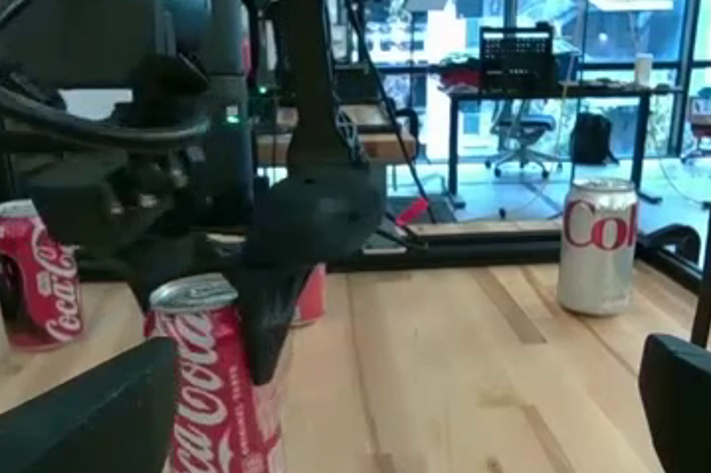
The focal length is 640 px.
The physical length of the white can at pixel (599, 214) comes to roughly 129 mm.
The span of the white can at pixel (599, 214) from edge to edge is 65 mm.
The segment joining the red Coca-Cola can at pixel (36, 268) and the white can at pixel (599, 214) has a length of 522 mm.
